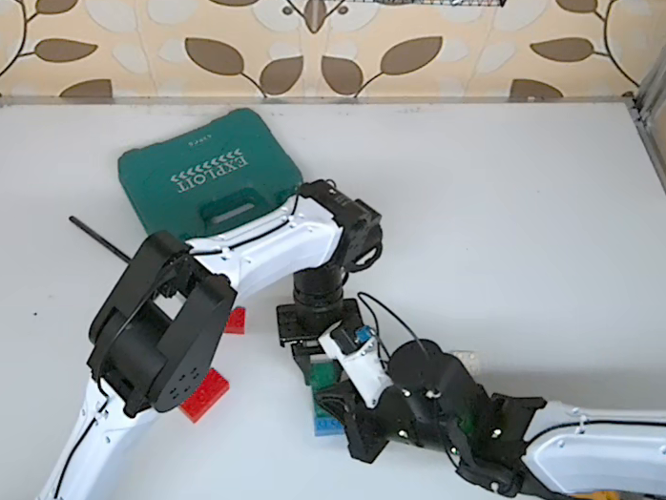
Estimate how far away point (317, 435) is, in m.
0.860
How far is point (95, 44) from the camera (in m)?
1.171
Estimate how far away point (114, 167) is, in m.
1.081
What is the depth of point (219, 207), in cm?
104.4
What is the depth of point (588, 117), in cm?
121.5
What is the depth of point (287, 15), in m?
1.125
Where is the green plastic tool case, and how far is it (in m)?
(217, 176), 1.065 m
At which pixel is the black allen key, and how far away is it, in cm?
(121, 254), 103.5 cm
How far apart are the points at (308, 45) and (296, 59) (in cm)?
3.6
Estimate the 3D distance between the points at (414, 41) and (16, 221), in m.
0.698
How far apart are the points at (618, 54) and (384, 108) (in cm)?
40.3
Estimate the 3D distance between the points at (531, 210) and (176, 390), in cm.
71.6
